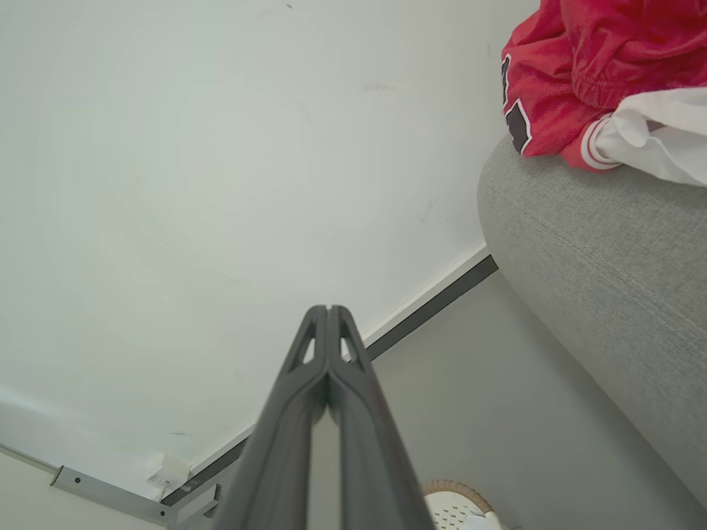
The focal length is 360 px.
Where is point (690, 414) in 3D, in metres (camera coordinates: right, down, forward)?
(0.180, 0.080, 0.188)

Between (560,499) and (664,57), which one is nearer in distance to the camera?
(664,57)

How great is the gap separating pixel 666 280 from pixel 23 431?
1.283 meters

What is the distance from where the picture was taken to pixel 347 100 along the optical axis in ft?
1.914

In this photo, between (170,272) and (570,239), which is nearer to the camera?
(570,239)

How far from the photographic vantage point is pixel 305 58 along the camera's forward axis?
0.549 metres

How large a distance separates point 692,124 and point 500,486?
19.39 inches

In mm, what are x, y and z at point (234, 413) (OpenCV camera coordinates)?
(-307, 382, 888)

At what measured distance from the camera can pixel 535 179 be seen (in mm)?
325

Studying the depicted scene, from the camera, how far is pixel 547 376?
0.556 m

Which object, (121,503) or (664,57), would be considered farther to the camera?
(121,503)

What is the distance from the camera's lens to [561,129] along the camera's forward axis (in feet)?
0.911

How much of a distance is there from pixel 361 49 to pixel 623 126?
443mm

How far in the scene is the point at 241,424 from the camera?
2.980ft

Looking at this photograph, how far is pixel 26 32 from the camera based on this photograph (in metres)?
0.480

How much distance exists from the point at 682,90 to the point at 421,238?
0.524 metres

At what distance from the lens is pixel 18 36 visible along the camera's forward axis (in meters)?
0.480
